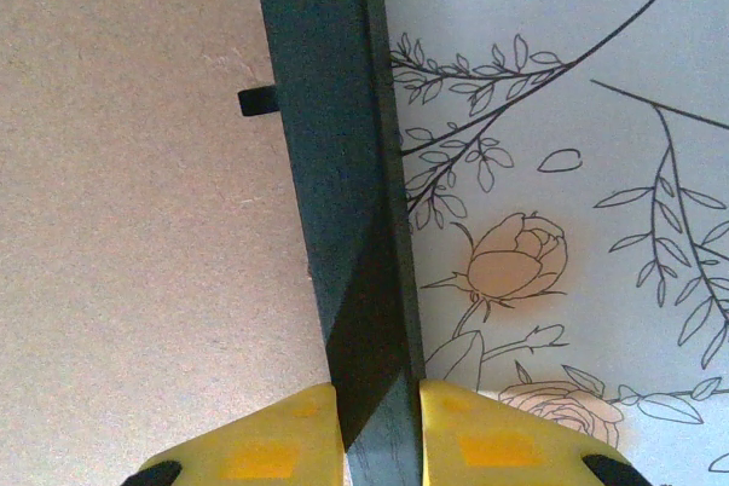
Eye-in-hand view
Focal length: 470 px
Determine whether the board seen at [129, 238] is within 0.05 meters of the end-effector fingertips. no
With depth held fixed, what translation aligns the gripper with the rail seen at [334, 178]? Round it. I'd say 0.01 meters left and 0.05 meters up.
